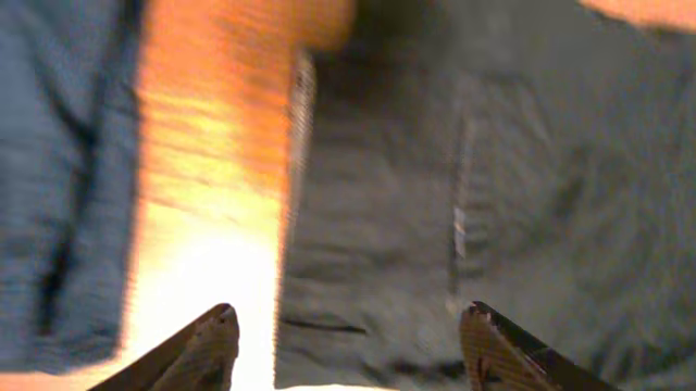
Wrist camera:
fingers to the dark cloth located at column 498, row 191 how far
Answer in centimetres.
18.0 cm
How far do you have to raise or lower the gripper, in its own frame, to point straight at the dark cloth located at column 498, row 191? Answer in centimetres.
down by 3.0 cm
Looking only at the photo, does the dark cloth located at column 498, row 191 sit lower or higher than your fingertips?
higher
